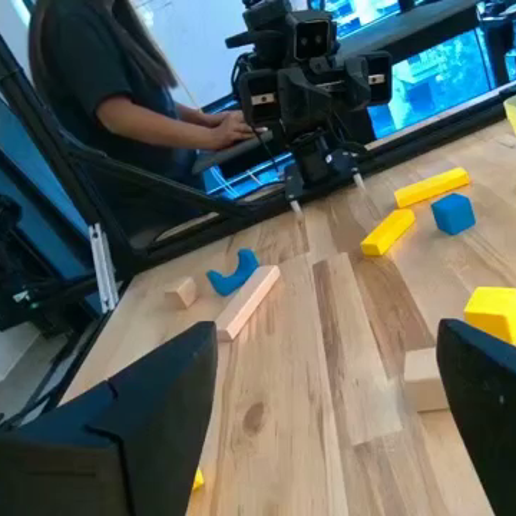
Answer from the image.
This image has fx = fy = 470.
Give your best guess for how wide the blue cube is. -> Roughly 38 mm.
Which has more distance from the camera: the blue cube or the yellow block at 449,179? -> The yellow block is the more distant one.
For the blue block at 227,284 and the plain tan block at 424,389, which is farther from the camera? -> It's the blue block.
